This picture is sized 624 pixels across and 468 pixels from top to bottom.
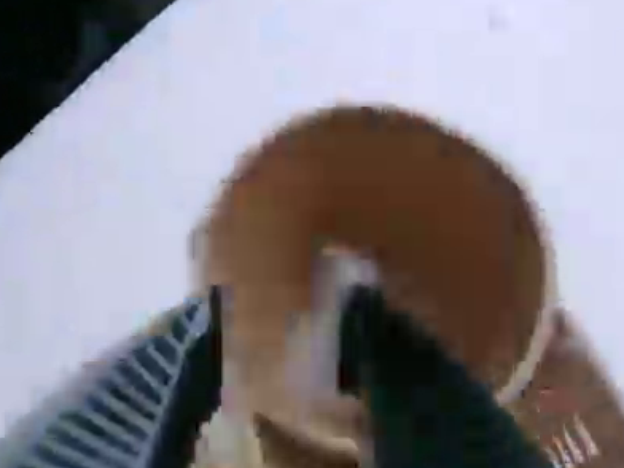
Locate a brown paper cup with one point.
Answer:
[419, 233]

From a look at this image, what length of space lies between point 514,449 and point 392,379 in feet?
0.069

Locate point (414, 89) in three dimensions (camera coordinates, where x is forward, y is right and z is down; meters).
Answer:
(0.333, 0.047, -0.066)

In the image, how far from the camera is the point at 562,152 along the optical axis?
1.052 ft

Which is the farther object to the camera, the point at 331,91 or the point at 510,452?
the point at 331,91

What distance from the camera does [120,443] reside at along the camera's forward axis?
98mm

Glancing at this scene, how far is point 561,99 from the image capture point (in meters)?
0.327

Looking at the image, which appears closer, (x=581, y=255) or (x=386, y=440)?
(x=386, y=440)

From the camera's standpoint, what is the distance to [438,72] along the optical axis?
0.334m

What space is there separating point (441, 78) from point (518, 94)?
34mm

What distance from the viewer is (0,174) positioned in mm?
339

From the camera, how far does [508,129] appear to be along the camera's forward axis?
325 mm

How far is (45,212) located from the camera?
0.332 meters

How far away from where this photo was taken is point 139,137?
338 millimetres

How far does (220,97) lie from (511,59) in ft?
0.441

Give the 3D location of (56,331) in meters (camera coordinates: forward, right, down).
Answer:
(0.316, -0.113, 0.043)

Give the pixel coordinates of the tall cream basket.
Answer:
(602, 440)

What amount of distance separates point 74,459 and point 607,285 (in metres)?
0.257
